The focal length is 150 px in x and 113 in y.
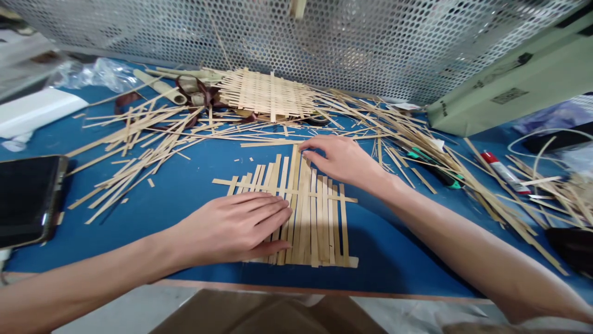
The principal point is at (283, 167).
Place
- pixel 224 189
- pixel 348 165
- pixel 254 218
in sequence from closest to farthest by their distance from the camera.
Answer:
pixel 254 218 → pixel 348 165 → pixel 224 189

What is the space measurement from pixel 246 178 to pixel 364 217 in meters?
0.226

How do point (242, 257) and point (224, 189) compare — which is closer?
point (242, 257)

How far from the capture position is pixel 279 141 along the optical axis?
0.319 m

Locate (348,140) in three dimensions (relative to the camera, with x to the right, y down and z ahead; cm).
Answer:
(9.9, -5.5, 22.3)

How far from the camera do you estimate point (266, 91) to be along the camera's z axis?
1.114 feet

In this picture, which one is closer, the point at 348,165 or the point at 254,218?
the point at 254,218

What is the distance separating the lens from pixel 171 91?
31.4 centimetres

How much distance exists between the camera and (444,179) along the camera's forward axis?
313 millimetres

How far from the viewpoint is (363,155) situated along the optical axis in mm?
214

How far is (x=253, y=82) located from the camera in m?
0.342

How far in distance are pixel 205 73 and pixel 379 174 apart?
0.492 metres

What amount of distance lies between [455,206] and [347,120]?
33.0cm

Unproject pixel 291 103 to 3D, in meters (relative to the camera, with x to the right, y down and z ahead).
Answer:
(0.020, -0.198, 0.342)

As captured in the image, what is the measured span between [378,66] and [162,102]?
1.757 feet

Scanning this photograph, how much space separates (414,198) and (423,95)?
0.478 metres

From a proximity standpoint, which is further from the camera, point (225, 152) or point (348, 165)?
point (225, 152)

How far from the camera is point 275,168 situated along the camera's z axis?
11.01 inches

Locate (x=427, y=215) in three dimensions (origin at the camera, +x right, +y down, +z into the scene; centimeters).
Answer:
(18.1, 8.0, 18.4)

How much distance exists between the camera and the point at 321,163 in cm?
23.6

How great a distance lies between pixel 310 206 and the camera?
250mm

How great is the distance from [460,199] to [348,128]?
0.991 ft

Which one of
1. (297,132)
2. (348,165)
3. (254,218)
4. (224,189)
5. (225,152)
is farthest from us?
(297,132)
